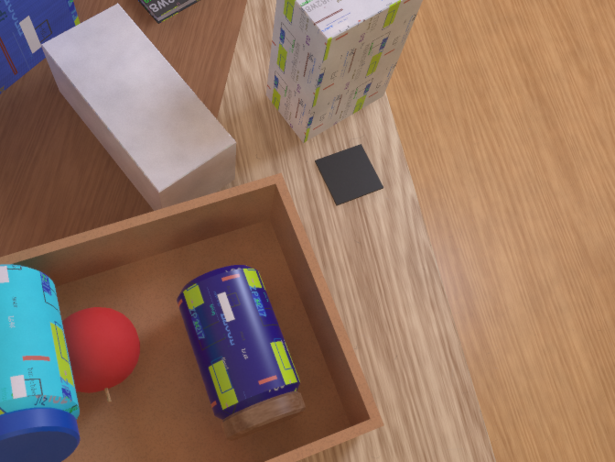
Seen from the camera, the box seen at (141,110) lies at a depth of 52 cm.
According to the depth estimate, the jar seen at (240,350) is 46 cm from the camera.
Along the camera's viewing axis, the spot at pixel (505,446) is 127 cm out.
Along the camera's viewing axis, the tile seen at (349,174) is 60 cm out.
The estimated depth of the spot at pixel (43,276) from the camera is 45 cm.
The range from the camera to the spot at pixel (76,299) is 53 cm.
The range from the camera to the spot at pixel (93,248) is 49 cm.
